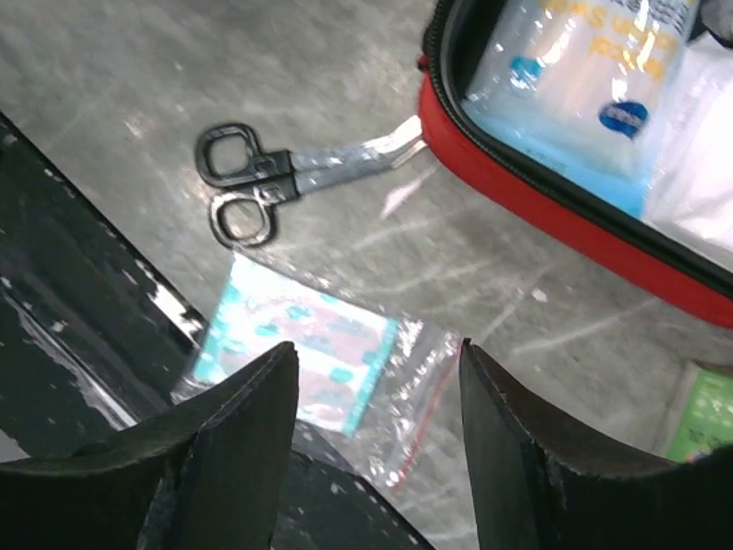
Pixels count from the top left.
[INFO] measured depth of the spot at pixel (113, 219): 28 cm
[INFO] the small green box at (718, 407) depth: 24 cm
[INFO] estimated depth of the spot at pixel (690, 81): 24 cm
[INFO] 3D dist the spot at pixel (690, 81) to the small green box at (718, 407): 16 cm
